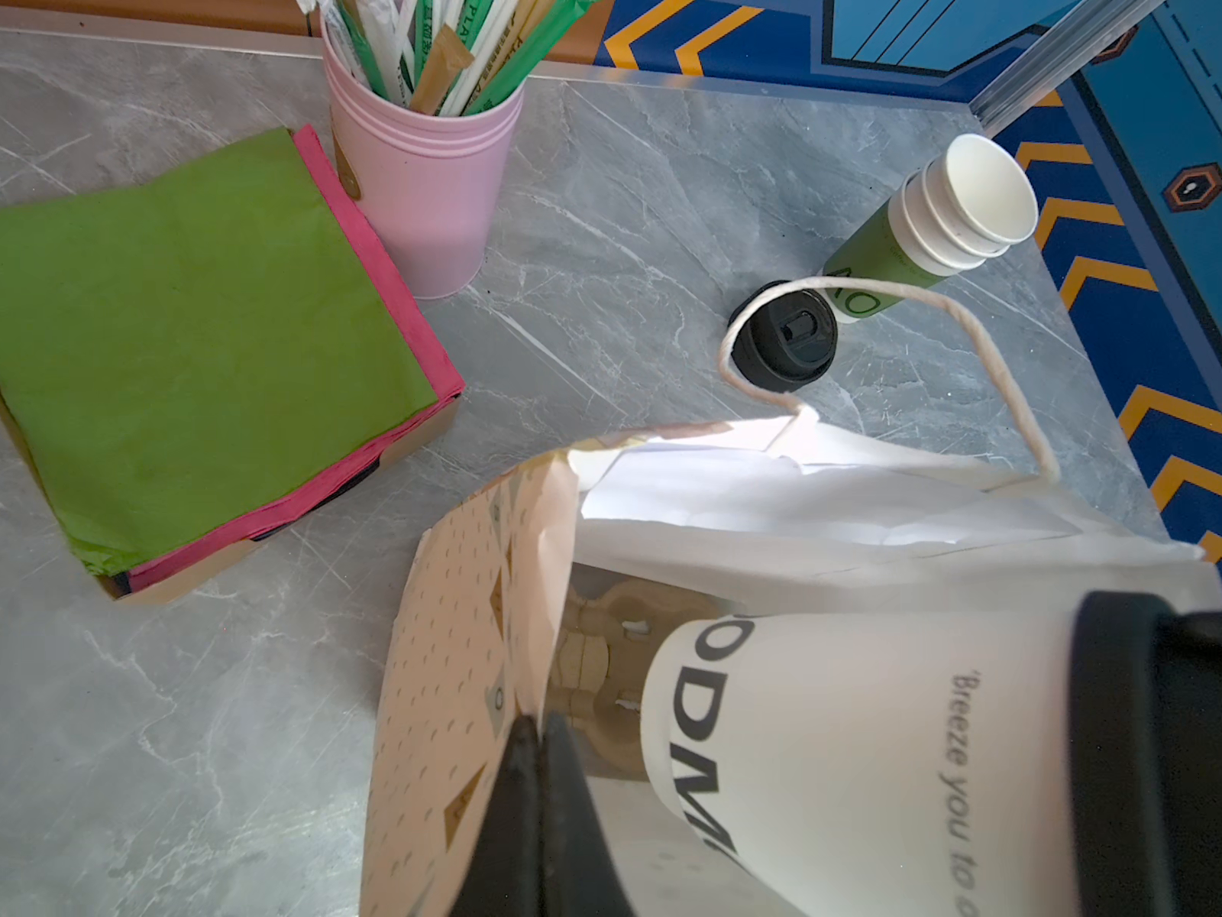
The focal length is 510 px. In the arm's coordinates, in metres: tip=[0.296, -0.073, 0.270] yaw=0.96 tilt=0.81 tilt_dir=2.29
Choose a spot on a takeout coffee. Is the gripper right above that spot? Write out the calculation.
Takeout coffee: at (857, 738)
Where the gripper would land: (434, 664)
Gap right in the picture ≈ 0.068 m
Gap up in the picture ≈ -0.001 m
Picture right, in the arm's axes = (cos(yaw), sin(yaw)) = (cos(0.96), sin(0.96)) = (0.574, 0.819)
Picture up, in the arm's axes = (-sin(yaw), cos(yaw)) = (-0.819, 0.574)
Move = gap right * picture right + gap up * picture up = 0.068 * (0.574, 0.819) + (-0.001) * (-0.819, 0.574) = (0.040, 0.055) m
Target = tip + move = (0.296, -0.073) + (0.040, 0.055) = (0.336, -0.018) m
Length of the move = sqrt(0.040^2 + 0.055^2) = 0.068 m
Lined up (within 0.02 m)? 0.068 >= 0.02, so no
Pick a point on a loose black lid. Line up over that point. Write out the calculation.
Loose black lid: at (786, 337)
Where the gripper would land: (434, 664)
Gap right in the picture ≈ 0.277 m
Gap up in the picture ≈ 0.239 m
Picture right, in the arm's axes = (cos(yaw), sin(yaw)) = (cos(0.96), sin(0.96)) = (0.574, 0.819)
Picture up, in the arm's axes = (-sin(yaw), cos(yaw)) = (-0.819, 0.574)
Move = gap right * picture right + gap up * picture up = 0.277 * (0.574, 0.819) + 0.239 * (-0.819, 0.574) = (-0.037, 0.364) m
Target = tip + move = (0.296, -0.073) + (-0.037, 0.364) = (0.259, 0.291) m
Length of the move = sqrt((-0.037)^2 + 0.364^2) = 0.366 m
Lined up before the move (within 0.02 m)? 0.366 >= 0.02, so no
